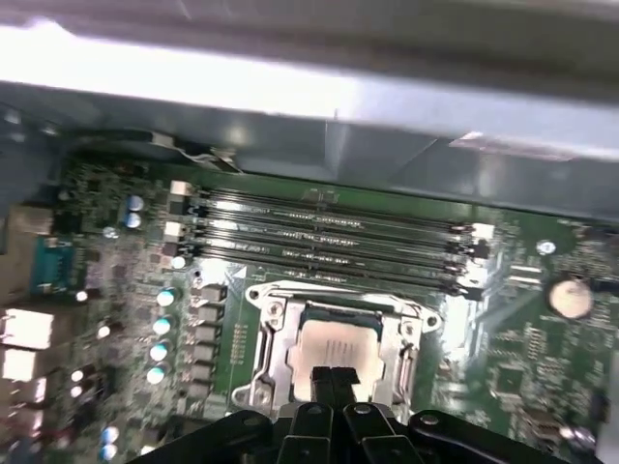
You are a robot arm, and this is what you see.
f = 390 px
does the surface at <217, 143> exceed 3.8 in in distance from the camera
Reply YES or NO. YES
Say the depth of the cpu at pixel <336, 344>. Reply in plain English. From the viewpoint of this photo, the cpu at pixel <336, 344> is 7.8 in away.
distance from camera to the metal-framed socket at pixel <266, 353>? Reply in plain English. The camera depth at the metal-framed socket at pixel <266, 353> is 8.0 in.
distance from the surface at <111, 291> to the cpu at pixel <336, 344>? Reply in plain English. As the crow flies, the surface at <111, 291> to the cpu at pixel <336, 344> is 5.0 in.
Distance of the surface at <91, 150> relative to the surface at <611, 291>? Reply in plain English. The actual distance between the surface at <611, 291> and the surface at <91, 150> is close to 11.3 in.
